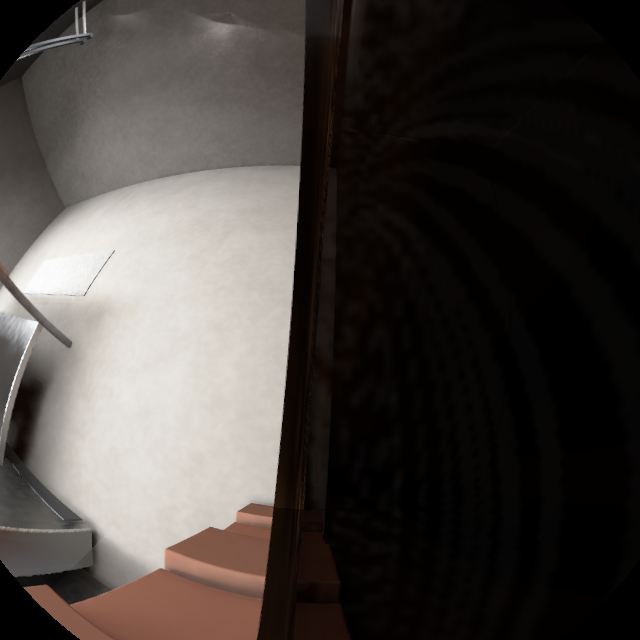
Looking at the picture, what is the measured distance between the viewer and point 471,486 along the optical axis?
0.08m

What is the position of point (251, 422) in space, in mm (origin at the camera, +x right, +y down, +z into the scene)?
(-274, 410, 879)

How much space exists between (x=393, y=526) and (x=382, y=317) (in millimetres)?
229

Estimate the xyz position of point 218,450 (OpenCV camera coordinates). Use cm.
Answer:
(-40.2, 51.6, 79.9)

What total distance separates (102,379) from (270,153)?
2637 mm

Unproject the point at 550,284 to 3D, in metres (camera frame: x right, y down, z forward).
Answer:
(0.078, -0.012, 0.055)

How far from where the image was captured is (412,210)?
0.632ft

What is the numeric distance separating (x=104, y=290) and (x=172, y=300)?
0.70m

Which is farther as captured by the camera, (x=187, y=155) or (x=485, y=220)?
(x=187, y=155)

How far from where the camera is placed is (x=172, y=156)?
211.6 centimetres

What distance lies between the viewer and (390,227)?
0.27 metres

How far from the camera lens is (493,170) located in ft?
0.26

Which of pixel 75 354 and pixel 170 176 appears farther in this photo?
pixel 170 176

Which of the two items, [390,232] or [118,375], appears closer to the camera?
[390,232]

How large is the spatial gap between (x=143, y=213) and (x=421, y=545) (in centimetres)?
278.1

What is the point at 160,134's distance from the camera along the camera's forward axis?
6.012 ft

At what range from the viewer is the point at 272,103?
5.656 feet

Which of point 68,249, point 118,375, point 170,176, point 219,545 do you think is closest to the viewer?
point 219,545

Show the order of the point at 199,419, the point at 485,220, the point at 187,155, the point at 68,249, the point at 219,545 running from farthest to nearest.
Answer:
the point at 187,155 > the point at 68,249 > the point at 199,419 > the point at 219,545 > the point at 485,220

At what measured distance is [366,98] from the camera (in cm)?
41.7

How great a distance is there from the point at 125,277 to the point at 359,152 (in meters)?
1.67

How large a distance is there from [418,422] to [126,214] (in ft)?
9.77

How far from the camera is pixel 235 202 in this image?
5.969 ft
